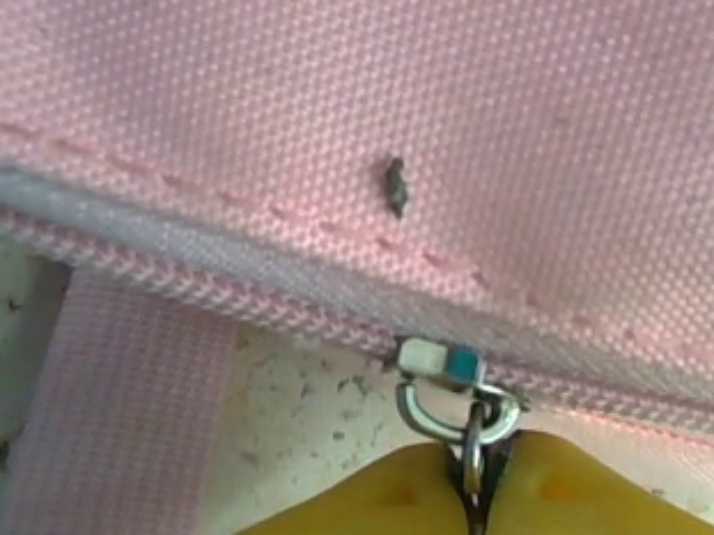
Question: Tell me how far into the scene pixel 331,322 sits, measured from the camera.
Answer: Around 8.0 cm.

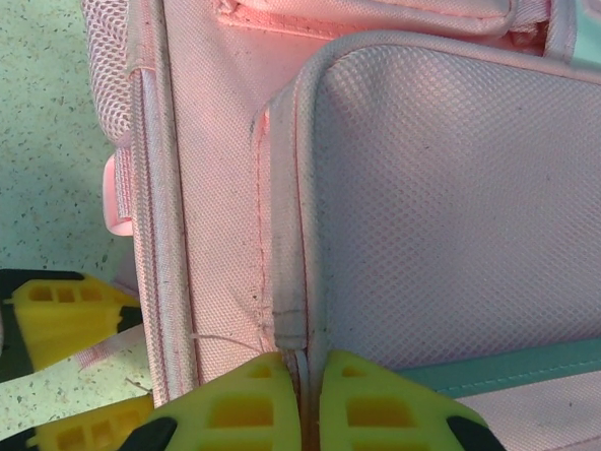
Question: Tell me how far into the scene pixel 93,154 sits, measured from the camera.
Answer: Around 26.7 cm.

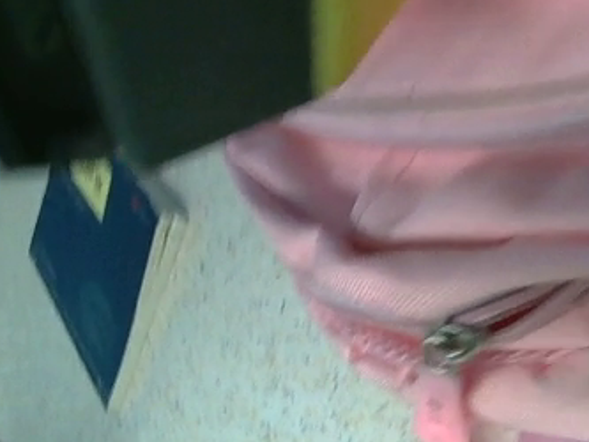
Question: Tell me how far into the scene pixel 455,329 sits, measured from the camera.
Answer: Around 13.7 cm.

